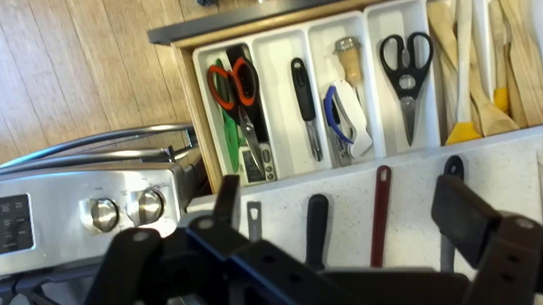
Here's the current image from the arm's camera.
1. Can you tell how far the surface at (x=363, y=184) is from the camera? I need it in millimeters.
521 mm.
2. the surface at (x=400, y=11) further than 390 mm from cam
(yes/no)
Yes.
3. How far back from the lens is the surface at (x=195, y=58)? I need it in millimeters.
598 mm.
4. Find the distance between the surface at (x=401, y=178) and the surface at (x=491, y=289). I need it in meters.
0.458 m.
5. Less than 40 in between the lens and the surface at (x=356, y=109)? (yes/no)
Yes.
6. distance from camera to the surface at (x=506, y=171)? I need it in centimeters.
51.0 cm.
